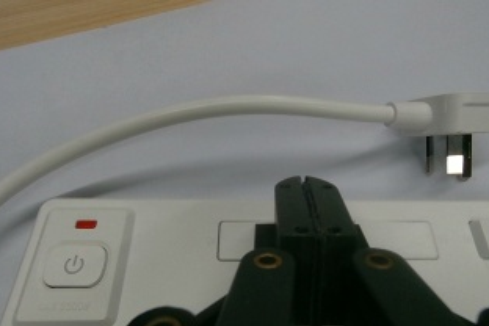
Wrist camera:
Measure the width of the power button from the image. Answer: Approximately 0.018 m
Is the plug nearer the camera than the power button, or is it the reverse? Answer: The power button
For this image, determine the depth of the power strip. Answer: Approximately 0.108 m
